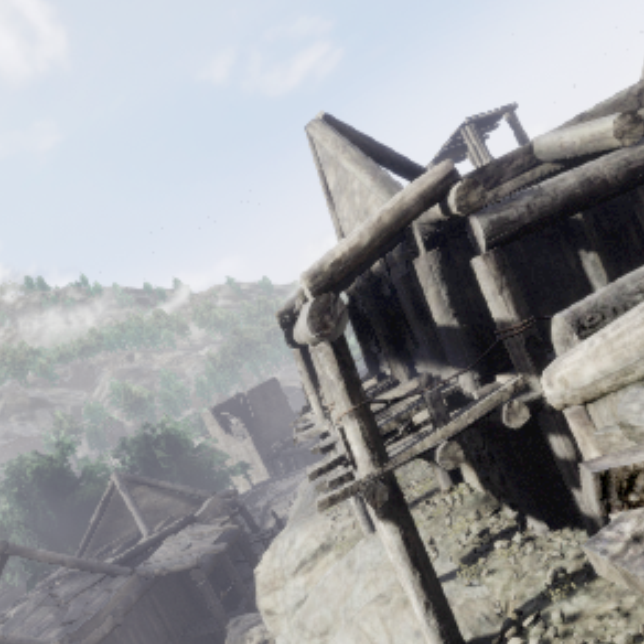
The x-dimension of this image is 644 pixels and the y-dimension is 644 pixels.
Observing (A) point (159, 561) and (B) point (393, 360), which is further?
(A) point (159, 561)

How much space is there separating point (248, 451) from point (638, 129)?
59797 millimetres

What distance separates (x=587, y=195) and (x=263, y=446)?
193 ft

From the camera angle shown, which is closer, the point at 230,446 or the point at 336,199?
the point at 336,199

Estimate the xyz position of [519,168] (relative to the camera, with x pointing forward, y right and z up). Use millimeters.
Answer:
(11483, 3114, 2407)

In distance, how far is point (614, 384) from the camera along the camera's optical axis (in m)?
4.58

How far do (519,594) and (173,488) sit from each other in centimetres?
2736

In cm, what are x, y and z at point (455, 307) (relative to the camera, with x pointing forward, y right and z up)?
(1114, 206, 19)

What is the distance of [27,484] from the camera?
43185 millimetres

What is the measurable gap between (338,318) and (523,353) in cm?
236

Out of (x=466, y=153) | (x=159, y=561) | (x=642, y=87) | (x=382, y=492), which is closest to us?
(x=382, y=492)

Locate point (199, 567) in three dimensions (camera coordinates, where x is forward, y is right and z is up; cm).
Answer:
(2524, -451, -903)

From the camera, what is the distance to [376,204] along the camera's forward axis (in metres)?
13.3

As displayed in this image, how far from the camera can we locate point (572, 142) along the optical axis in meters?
10.3

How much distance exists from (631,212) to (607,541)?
32.4 ft

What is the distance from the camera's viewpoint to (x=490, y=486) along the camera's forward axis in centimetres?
1322

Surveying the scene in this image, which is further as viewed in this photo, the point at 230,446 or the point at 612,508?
the point at 230,446

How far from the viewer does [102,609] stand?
75.1 ft

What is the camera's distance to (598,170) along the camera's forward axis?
30.1ft

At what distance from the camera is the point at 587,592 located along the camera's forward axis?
8707mm

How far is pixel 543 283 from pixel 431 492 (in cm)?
645

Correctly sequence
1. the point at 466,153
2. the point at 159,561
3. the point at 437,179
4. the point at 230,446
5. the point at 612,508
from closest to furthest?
the point at 612,508, the point at 437,179, the point at 159,561, the point at 466,153, the point at 230,446

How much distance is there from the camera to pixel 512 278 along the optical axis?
9.08 meters
